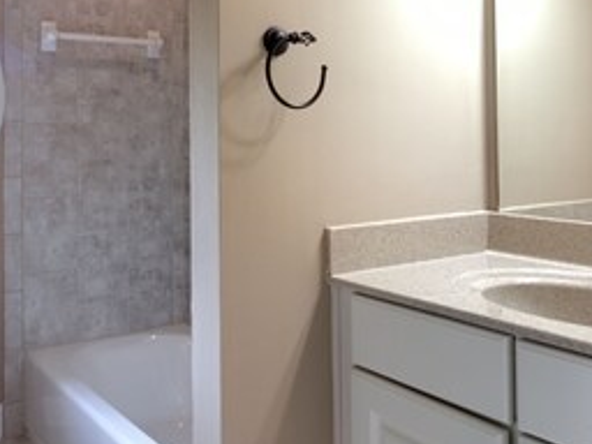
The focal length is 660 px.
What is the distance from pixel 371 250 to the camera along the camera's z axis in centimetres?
168

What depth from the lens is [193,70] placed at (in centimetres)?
142

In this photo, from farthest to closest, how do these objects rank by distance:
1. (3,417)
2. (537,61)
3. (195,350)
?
(3,417) → (537,61) → (195,350)

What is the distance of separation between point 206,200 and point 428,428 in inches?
25.5

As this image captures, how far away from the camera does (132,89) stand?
2.86 meters

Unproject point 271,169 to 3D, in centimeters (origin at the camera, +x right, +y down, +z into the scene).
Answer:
(-6, -12, 148)

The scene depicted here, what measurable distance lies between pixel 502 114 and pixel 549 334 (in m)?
0.85

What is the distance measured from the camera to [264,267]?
1494mm

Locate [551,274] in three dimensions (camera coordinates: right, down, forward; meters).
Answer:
(0.60, 0.11, 1.72)

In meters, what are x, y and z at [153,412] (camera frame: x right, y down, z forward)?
(-0.63, 0.81, 2.90)

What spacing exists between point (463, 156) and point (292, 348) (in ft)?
2.44

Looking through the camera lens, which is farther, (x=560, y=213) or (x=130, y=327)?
(x=130, y=327)

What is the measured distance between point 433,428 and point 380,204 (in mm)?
535

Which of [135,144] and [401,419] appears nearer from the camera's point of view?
[401,419]

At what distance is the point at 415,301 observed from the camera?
4.70 ft

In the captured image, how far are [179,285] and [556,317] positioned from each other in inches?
74.6

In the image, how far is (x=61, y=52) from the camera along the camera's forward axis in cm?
263

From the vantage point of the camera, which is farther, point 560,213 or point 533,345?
point 560,213

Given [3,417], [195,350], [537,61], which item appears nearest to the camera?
[195,350]

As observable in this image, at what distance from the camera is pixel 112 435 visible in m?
2.11

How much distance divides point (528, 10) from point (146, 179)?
1780 mm

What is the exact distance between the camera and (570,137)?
5.98ft

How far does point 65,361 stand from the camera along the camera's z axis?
2.65 metres
